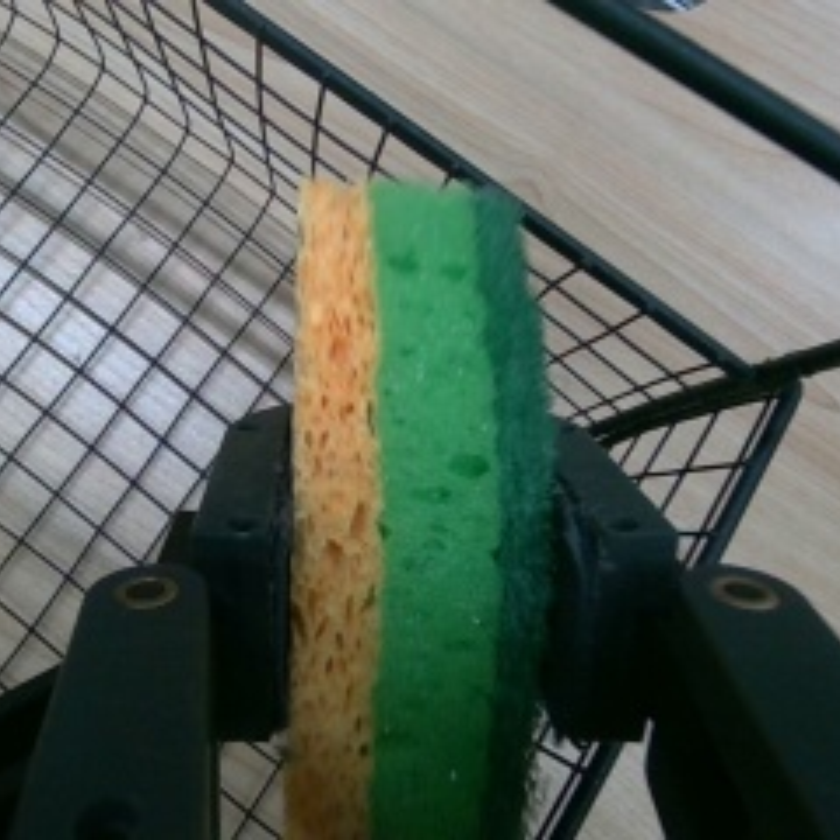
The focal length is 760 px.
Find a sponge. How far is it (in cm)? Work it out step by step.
Pixel: (425, 435)
Opposite edges: (297, 508), (545, 513)
Apparent span = sqrt((545 - 297)^2 + (513 - 508)^2) = 248 px
True span: about 2.5 cm
Distance from the camera = focal length * true span / apparent span = 760 * 2.5 / 248 = 7.7 cm
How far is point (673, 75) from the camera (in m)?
0.074
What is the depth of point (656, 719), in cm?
7.3
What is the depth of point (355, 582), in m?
0.075
